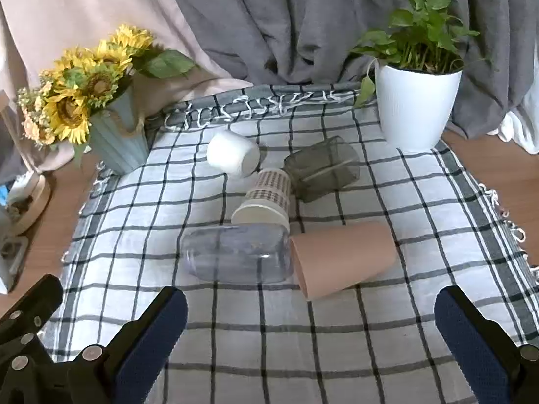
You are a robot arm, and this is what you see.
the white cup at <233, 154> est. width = 8 centimetres.
